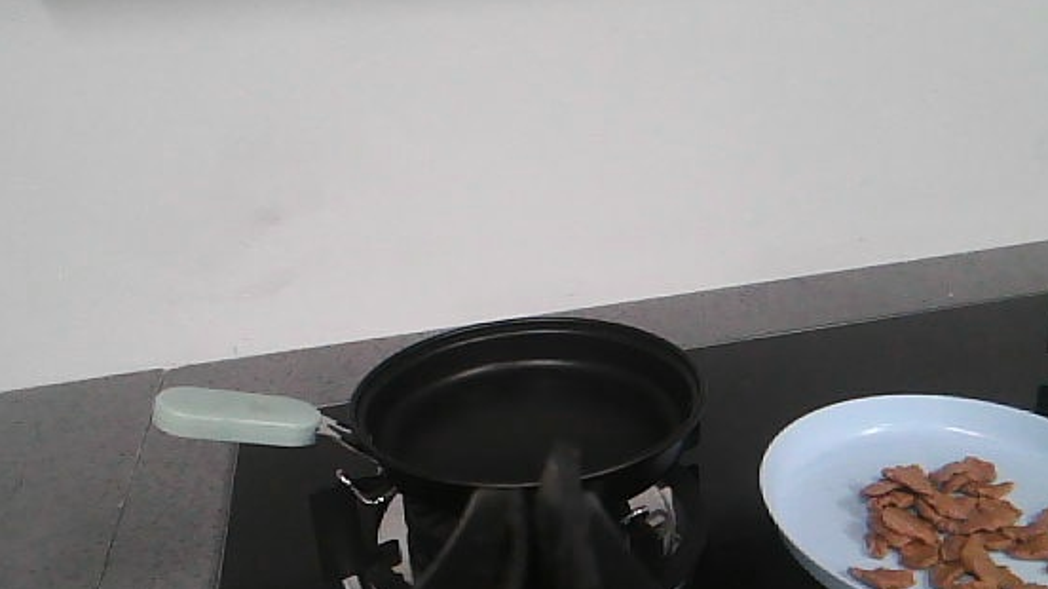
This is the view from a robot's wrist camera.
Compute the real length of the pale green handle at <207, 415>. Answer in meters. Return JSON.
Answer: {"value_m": 0.064}
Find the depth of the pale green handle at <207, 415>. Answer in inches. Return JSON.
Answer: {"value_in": 14.6}
